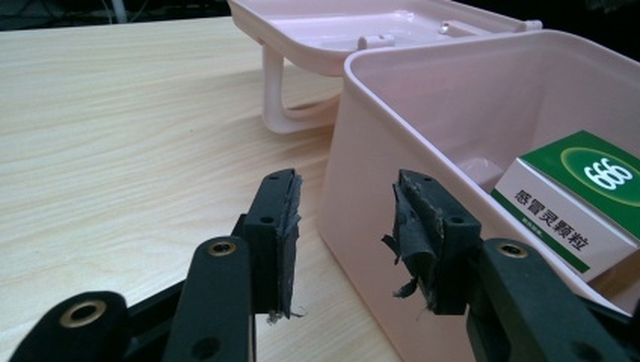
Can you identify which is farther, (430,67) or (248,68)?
(248,68)

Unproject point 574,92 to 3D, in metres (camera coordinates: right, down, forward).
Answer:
(0.199, -0.069, 0.255)

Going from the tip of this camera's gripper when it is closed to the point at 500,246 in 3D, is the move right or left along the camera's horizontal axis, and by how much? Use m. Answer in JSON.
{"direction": "right", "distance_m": 0.029}

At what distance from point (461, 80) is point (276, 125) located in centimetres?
14.4

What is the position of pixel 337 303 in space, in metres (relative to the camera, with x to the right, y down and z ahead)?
(0.011, 0.077, 0.205)

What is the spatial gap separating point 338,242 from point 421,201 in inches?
5.21

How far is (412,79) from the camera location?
0.202 meters

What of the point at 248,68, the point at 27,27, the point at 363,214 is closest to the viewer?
the point at 363,214

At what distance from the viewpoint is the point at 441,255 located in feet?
0.248

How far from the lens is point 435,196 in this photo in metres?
0.086

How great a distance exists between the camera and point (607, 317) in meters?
0.061

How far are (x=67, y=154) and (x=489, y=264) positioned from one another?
304mm

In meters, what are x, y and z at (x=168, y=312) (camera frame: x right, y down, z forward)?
(-0.031, 0.027, 0.066)

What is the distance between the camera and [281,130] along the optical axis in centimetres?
27.7

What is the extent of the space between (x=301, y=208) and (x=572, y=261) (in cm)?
17.9

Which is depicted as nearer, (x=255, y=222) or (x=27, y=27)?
(x=255, y=222)

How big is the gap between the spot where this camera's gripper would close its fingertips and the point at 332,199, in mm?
95

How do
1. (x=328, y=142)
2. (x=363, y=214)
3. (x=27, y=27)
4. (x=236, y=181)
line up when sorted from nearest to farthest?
(x=363, y=214) < (x=236, y=181) < (x=328, y=142) < (x=27, y=27)

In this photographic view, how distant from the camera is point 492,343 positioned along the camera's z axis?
0.218 feet

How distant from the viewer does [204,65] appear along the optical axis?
0.381 m

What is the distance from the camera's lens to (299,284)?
211mm

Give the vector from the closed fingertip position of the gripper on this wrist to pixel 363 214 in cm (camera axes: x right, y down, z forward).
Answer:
(1.3, 1.6, 6.7)

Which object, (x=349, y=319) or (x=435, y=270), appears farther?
(x=349, y=319)

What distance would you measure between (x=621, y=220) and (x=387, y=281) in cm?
13.3

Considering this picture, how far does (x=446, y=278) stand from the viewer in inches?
3.04

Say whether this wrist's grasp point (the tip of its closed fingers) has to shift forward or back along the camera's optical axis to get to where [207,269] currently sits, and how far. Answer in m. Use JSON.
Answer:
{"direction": "back", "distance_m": 0.047}

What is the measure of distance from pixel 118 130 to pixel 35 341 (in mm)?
277
